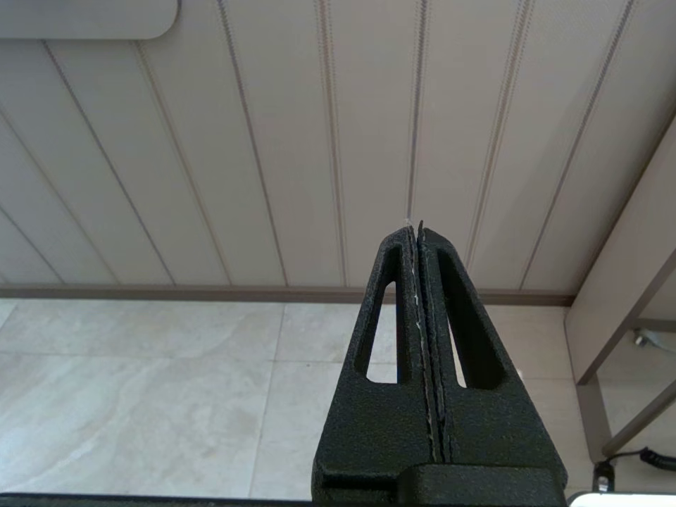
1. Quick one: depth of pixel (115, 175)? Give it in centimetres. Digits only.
73.2
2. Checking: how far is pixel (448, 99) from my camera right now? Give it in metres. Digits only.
0.600
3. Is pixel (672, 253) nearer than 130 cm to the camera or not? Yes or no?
yes
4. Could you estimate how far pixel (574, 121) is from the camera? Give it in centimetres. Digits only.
60.4
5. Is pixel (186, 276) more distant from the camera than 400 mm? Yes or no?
yes
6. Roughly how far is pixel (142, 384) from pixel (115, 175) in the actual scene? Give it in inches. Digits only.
14.7
